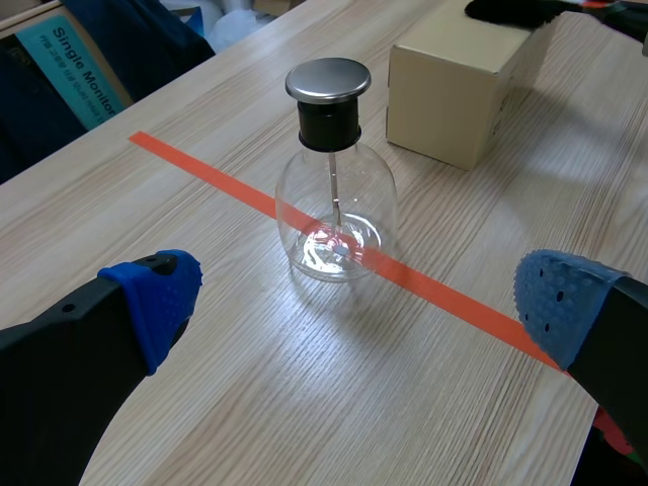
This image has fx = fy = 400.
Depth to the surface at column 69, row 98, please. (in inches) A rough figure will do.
About 21 in.
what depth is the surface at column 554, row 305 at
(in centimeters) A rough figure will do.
It's about 9 cm away.
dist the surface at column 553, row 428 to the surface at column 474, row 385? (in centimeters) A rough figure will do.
About 5 cm.
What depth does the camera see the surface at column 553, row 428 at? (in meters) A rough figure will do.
Depth: 0.24 m.
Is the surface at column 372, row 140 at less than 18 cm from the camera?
no
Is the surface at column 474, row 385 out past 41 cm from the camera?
no
